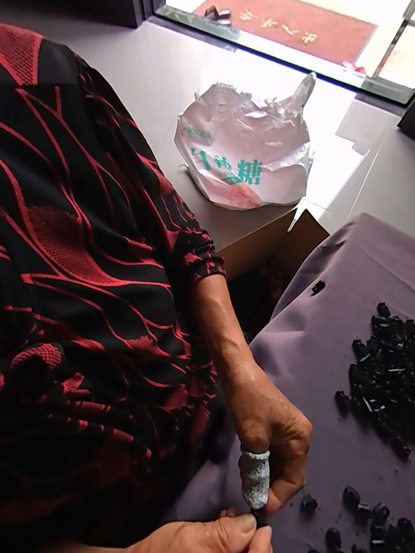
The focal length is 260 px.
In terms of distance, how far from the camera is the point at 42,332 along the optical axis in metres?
0.151

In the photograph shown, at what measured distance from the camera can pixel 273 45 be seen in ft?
4.768

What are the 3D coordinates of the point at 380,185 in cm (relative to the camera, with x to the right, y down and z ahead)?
(110.0, -57.6, 165.2)

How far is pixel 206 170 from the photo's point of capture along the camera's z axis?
2.832 ft

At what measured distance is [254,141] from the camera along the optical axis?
2.542ft

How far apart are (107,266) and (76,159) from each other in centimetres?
7.1

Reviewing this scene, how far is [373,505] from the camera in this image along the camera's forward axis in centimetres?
28.6

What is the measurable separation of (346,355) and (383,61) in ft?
7.476

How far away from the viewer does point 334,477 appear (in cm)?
29.8

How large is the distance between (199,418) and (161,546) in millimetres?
123

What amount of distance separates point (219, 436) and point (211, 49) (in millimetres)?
1935

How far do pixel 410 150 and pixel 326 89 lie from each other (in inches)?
22.97

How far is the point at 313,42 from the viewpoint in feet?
6.346

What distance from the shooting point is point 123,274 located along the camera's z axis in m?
0.200

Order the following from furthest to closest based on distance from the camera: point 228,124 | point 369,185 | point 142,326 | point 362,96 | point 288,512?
1. point 369,185
2. point 362,96
3. point 228,124
4. point 288,512
5. point 142,326

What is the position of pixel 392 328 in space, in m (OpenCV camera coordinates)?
(0.254, 0.072, 0.357)

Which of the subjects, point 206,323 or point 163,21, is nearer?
point 206,323

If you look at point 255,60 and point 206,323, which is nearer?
point 206,323

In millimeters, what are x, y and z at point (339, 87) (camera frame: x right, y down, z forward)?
(735, -1053, 1450)

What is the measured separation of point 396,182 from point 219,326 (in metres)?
1.780

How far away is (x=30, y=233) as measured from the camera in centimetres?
14.2

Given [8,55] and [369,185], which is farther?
[369,185]

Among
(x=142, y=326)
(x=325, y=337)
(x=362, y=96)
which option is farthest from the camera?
(x=362, y=96)
